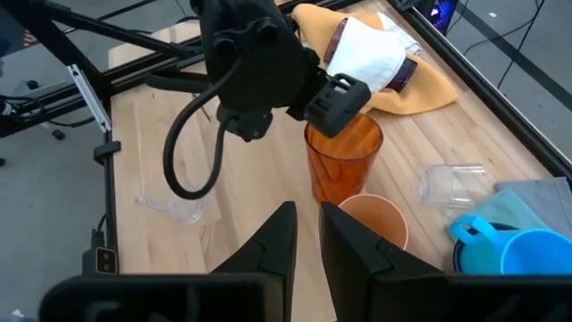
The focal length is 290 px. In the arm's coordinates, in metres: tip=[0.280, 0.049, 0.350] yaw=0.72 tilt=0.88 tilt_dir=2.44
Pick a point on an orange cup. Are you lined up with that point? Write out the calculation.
Orange cup: at (370, 208)
Spot straight below the gripper: (334, 295)
Error right in the picture ≈ 0.050 m
Error up in the picture ≈ 0.077 m
Picture right, in the arm's axes = (cos(yaw), sin(yaw)) = (cos(0.72), sin(0.72)) = (0.752, 0.659)
Picture up, in the arm's axes = (-sin(yaw), cos(yaw)) = (-0.659, 0.752)
Move = error right × picture right + error up × picture up = 0.050 × (0.752, 0.659) + 0.077 × (-0.659, 0.752) = (-0.013, 0.091) m
Goal = tip + move = (0.280, 0.049) + (-0.013, 0.091) = (0.267, 0.140) m
Length of the move = √((-0.013)² + 0.091²) = 0.092 m
Lined up (within 0.02 m)? 0.092 ≥ 0.02, so no
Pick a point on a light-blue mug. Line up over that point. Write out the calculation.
Light-blue mug: at (529, 250)
Spot straight below the gripper: (334, 295)
Error right in the picture ≈ 0.218 m
Error up in the picture ≈ 0.033 m
Picture right, in the arm's axes = (cos(yaw), sin(yaw)) = (cos(0.72), sin(0.72)) = (0.752, 0.659)
Picture up, in the arm's axes = (-sin(yaw), cos(yaw)) = (-0.659, 0.752)
Move = error right × picture right + error up × picture up = 0.218 × (0.752, 0.659) + 0.033 × (-0.659, 0.752) = (0.142, 0.168) m
Goal = tip + move = (0.280, 0.049) + (0.142, 0.168) = (0.422, 0.217) m
Length of the move = √(0.142² + 0.168²) = 0.220 m
Lined up before the move (within 0.02 m)? 0.220 ≥ 0.02, so no
